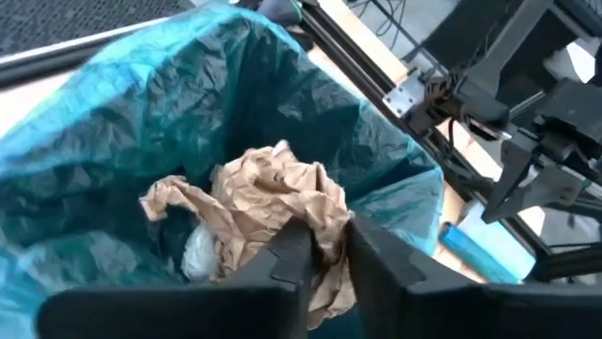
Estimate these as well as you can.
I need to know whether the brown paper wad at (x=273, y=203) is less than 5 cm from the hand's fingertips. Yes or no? yes
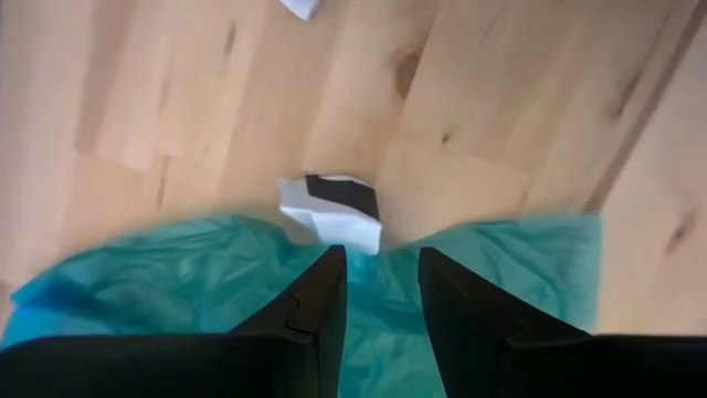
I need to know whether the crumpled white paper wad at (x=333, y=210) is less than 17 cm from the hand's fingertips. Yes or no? yes
